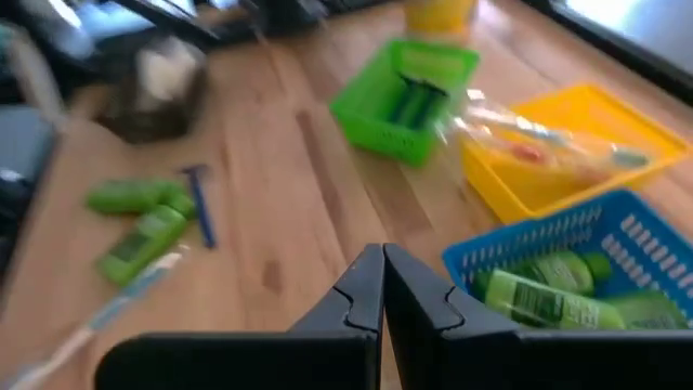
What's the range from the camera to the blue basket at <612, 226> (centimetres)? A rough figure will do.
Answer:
Its depth is about 27cm.
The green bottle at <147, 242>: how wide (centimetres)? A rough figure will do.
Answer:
About 4cm, judging by the image.
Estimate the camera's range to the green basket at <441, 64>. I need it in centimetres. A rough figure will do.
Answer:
41cm from the camera.
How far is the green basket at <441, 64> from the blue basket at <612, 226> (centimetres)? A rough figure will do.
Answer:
The distance is about 25cm.
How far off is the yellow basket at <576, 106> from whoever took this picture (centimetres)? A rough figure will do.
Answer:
Depth: 33cm.
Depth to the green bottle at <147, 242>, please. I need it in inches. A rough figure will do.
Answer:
Close to 13in.
